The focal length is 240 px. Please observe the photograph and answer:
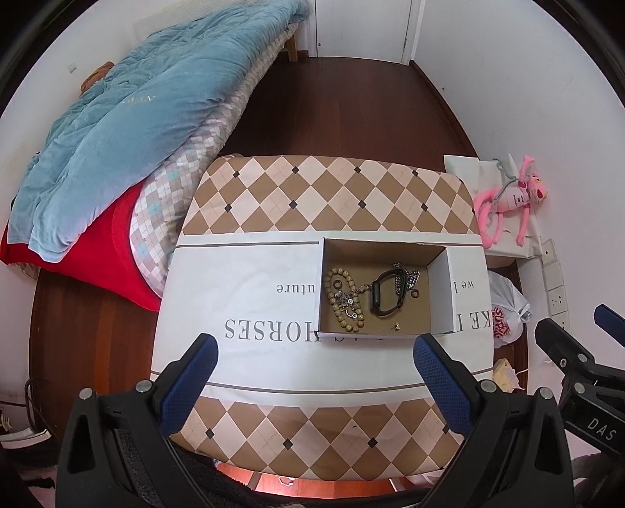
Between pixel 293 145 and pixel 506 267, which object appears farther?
pixel 293 145

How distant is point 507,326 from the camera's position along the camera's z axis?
0.562m

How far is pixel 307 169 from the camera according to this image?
0.446 m

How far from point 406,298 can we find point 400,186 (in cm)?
22.1

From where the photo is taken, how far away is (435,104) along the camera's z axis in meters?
1.283

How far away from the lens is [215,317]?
34.5cm

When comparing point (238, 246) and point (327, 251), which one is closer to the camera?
point (327, 251)

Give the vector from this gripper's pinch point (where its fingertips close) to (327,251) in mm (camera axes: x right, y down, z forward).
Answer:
(19, -55, 210)

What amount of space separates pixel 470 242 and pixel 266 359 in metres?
0.409

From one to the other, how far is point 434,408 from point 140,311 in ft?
3.425

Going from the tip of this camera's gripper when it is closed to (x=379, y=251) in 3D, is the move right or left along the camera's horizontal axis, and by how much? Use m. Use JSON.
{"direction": "right", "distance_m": 0.093}

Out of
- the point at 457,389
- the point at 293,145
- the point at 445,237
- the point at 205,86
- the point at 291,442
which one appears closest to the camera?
the point at 457,389

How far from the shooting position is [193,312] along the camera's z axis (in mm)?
348

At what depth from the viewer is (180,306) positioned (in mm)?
351

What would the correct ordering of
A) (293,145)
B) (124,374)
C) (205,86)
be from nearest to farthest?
1. (205,86)
2. (124,374)
3. (293,145)

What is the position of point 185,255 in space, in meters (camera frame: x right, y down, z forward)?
(-0.230, -0.018, 0.385)

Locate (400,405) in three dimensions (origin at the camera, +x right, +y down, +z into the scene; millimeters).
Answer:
(126, 203, 291)

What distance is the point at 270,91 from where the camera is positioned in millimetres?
1325

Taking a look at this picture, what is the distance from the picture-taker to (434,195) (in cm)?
42.0

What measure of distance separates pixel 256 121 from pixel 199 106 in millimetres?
877

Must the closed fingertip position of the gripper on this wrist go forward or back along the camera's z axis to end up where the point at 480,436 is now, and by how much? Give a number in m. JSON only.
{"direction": "back", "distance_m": 0.088}

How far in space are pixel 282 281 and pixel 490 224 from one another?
790 mm

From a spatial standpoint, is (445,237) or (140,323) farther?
(140,323)

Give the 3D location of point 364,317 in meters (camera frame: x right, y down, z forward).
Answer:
(0.074, 0.075, 0.340)

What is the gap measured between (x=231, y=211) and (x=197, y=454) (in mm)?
432

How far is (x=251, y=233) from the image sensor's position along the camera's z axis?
1.302 ft

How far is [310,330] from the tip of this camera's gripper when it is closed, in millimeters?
214
